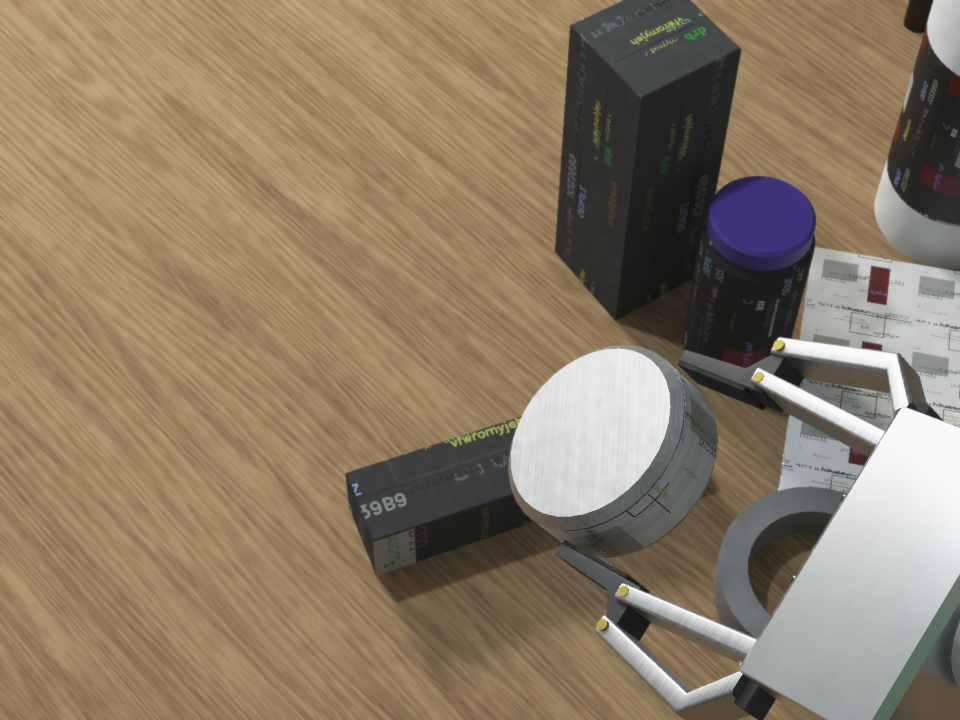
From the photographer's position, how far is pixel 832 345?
667 millimetres

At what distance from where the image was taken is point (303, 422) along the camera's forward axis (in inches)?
39.93

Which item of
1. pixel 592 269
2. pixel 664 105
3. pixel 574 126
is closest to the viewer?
pixel 664 105

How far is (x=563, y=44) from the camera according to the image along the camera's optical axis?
3.914 feet

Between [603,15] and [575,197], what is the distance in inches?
5.02

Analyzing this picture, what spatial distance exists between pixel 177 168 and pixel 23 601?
31.5 cm

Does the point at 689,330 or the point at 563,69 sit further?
the point at 563,69

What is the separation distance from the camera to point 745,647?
0.621 meters

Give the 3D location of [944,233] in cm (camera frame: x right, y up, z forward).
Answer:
(28.1, 7.7, 105.8)

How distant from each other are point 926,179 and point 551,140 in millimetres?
246

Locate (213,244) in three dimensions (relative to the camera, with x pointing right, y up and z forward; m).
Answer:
(-0.166, 0.072, 1.090)

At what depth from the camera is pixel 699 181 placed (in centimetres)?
99.5

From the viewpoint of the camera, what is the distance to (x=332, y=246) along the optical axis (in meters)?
1.090

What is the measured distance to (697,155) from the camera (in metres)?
0.973

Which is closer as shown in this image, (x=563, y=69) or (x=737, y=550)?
(x=737, y=550)

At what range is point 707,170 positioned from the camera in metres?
0.991

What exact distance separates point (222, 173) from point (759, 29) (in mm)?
382
